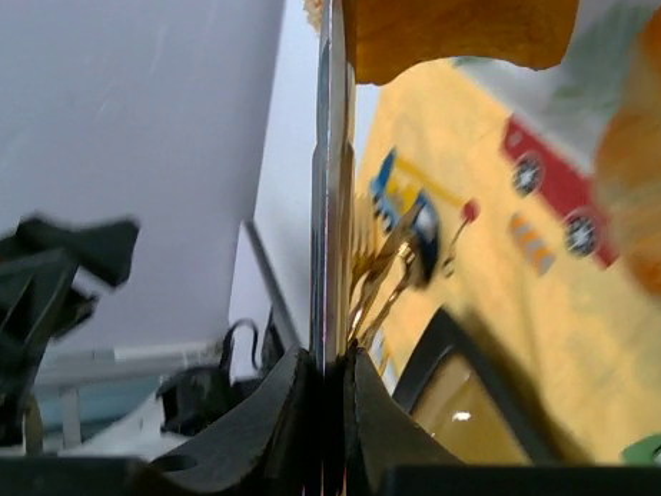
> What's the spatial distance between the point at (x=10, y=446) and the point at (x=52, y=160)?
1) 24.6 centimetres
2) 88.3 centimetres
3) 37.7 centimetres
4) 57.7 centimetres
3
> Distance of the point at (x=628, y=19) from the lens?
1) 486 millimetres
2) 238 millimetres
2
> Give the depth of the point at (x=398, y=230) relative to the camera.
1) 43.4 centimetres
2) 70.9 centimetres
1
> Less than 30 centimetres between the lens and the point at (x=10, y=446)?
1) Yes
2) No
2
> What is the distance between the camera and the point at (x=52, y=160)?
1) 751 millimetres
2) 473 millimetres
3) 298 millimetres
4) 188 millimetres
1
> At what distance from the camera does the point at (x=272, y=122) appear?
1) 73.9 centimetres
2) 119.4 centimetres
1
